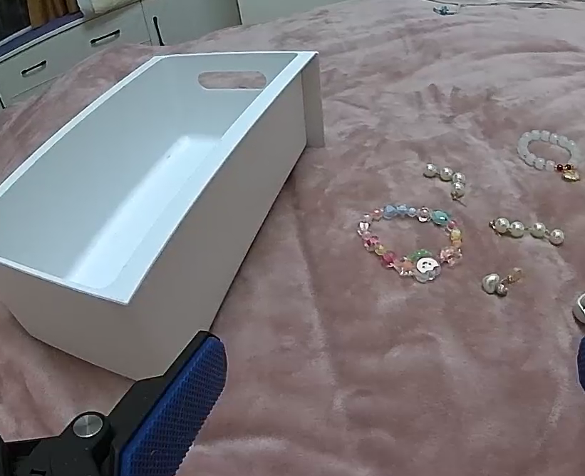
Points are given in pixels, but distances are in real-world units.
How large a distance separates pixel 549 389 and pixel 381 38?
568mm

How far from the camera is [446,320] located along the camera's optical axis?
265 mm

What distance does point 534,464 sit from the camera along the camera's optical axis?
0.607ft

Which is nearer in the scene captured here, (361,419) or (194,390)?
(194,390)

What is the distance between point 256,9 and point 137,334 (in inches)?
51.00

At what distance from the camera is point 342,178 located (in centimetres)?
38.8

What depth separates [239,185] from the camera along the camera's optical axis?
0.966 feet

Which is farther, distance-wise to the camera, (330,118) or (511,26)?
(511,26)

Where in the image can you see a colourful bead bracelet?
(412,243)

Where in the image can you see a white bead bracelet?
[549,150]

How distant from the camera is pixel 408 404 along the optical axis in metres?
0.229

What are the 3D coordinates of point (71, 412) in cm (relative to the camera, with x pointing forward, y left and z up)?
(25.1, 15.4, -11.5)

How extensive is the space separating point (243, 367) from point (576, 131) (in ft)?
1.269

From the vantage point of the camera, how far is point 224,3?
1503mm

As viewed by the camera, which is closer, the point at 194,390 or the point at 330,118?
the point at 194,390

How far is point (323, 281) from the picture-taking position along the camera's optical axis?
0.307 meters

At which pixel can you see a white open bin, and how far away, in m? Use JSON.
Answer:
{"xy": [138, 206], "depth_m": 0.405}

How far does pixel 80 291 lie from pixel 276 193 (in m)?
0.213

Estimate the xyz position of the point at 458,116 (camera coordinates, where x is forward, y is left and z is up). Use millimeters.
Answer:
(434, -175, 131)

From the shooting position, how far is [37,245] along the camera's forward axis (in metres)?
0.309
